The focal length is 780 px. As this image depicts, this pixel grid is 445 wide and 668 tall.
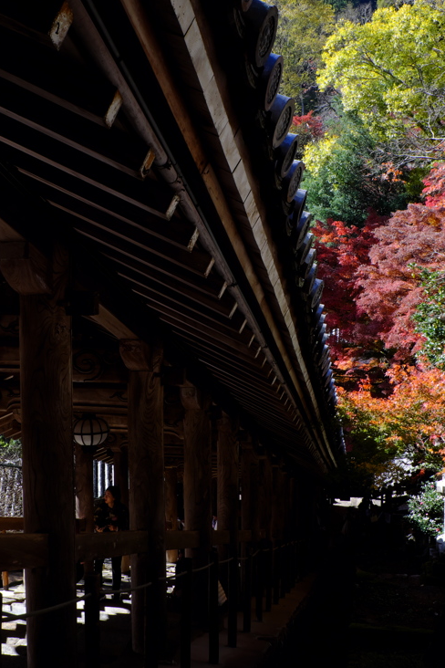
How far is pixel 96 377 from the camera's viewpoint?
7.31m

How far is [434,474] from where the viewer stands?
75.3 ft

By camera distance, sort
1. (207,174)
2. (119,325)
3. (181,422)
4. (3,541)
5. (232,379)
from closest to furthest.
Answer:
(207,174) → (3,541) → (119,325) → (232,379) → (181,422)

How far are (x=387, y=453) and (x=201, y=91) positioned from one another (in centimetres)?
1600

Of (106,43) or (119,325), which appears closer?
(106,43)

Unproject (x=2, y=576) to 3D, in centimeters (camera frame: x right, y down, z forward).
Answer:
(-303, 333, 1063)

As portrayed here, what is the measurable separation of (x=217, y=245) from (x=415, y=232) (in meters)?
18.1

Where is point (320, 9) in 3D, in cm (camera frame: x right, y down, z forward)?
(571, -1888, 4515)

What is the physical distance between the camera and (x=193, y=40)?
6.24 ft

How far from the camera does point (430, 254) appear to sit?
64.3 feet

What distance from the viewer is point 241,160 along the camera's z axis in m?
2.60

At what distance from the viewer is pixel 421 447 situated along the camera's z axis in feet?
52.2

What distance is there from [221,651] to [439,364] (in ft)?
24.7

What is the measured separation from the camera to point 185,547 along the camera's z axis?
23.2ft

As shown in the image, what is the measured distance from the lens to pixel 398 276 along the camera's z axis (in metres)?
20.9

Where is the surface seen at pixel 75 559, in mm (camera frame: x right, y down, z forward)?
(-769, 1179, 4049)

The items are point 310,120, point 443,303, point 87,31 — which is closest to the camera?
point 87,31

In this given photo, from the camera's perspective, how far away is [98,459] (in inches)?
772

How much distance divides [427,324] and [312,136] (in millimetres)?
27297

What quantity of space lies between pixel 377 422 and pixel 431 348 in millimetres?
2633

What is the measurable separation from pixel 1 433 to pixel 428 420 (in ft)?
25.5

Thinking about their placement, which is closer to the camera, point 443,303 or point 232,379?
point 232,379

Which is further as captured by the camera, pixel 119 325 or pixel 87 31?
pixel 119 325
